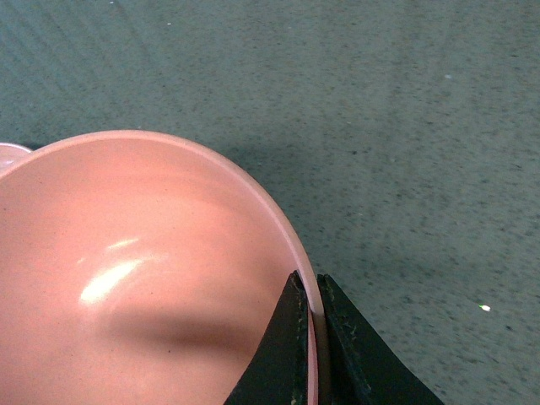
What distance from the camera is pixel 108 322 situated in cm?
14.3

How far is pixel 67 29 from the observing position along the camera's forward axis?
41.9 centimetres

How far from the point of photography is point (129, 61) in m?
0.363

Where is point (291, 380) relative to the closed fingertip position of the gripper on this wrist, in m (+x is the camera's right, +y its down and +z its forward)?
(-0.004, 0.009, -0.040)

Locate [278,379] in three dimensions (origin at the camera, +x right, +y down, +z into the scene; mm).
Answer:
(2, 32, 61)

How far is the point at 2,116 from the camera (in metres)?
0.370

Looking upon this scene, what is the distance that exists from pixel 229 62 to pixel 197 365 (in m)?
0.281

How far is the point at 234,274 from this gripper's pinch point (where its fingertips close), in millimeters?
44

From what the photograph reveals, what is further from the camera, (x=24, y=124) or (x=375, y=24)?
(x=24, y=124)

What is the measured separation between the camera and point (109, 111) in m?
0.334

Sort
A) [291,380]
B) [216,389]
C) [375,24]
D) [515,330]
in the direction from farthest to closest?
[375,24]
[515,330]
[216,389]
[291,380]

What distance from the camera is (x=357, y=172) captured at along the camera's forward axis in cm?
24.8

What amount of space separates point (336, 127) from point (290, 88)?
6.1 centimetres

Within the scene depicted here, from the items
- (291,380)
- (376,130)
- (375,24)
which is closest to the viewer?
(291,380)

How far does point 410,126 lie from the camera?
255mm

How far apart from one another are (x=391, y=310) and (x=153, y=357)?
13.9cm

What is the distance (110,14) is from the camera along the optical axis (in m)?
0.411

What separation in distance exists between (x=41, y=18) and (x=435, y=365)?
0.583 m

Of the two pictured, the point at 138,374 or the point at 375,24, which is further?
the point at 375,24

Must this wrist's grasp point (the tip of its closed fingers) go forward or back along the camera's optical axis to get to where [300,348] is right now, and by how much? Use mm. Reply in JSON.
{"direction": "back", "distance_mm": 31}

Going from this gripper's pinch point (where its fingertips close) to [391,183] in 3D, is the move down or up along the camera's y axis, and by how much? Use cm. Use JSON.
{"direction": "up", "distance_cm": 3.9}

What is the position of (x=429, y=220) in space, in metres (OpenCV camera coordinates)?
(0.105, 0.009, 0.222)

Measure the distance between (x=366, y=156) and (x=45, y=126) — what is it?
323 mm

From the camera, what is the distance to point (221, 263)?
0.139 metres

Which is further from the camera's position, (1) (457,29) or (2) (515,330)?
(1) (457,29)

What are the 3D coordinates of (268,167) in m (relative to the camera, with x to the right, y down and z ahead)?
(-0.001, -0.031, 0.267)

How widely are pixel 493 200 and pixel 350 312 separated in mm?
191
